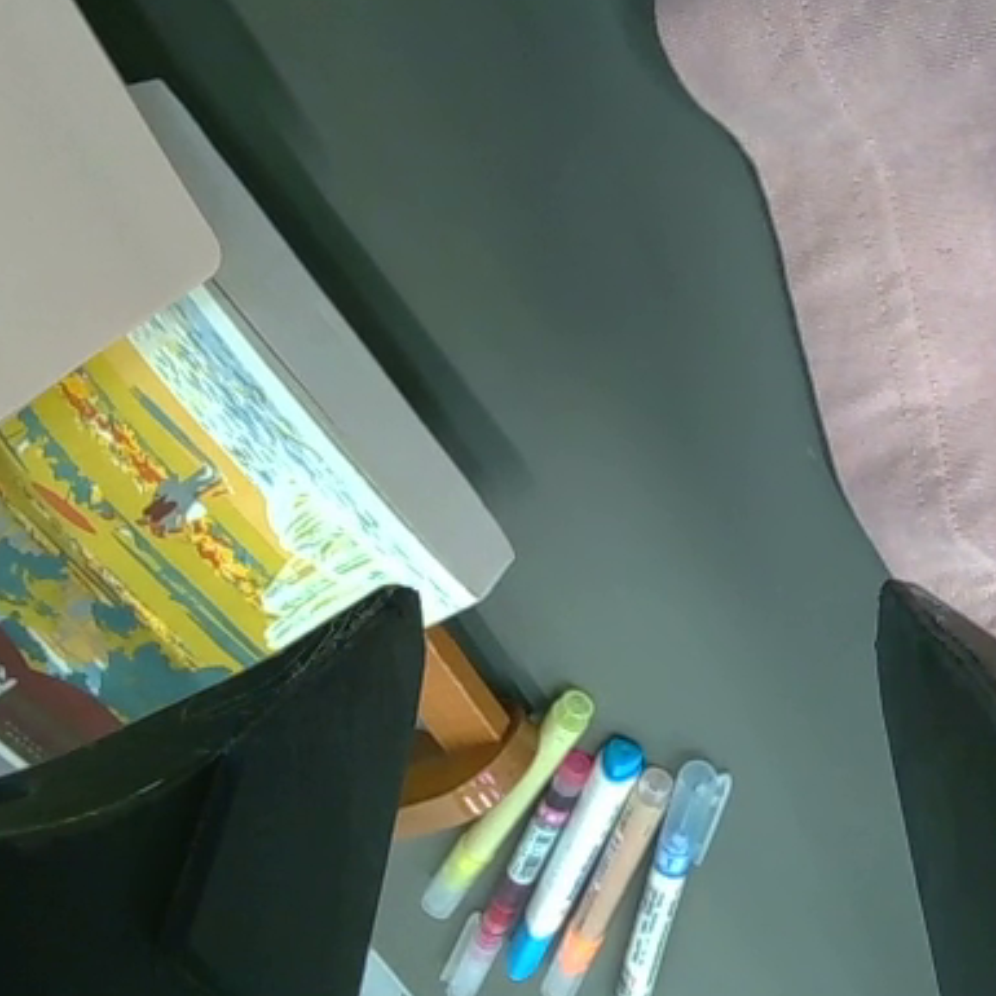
Tell me if the gripper is on the right or left side of the markers seen at (578, 849) as shown in the photo.
right
The gripper should line up with the illustrated book cover seen at (138, 529); which way should it move sideways?
left
Does the illustrated book cover seen at (138, 529) need to move down or up in the image so that it reaches the markers seen at (578, 849)?
down
